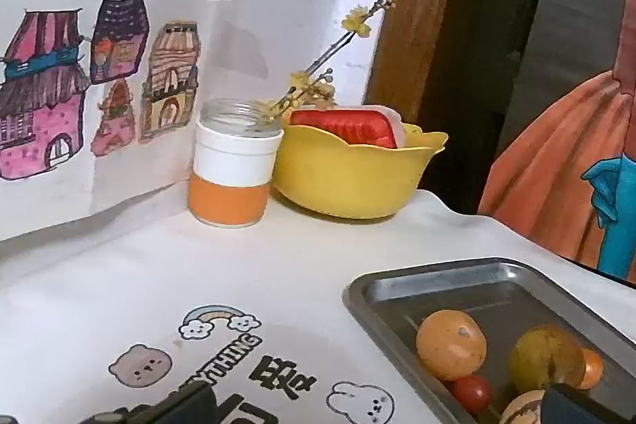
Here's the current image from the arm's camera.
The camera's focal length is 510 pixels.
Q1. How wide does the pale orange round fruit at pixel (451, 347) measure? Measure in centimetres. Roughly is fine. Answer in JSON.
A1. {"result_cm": 4}

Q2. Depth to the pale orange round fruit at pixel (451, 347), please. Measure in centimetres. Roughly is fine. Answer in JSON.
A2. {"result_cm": 32}

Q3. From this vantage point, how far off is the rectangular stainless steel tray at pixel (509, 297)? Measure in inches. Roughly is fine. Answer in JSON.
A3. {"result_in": 18}

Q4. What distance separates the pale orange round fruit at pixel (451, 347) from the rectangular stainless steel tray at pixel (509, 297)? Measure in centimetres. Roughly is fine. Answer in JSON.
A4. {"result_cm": 16}

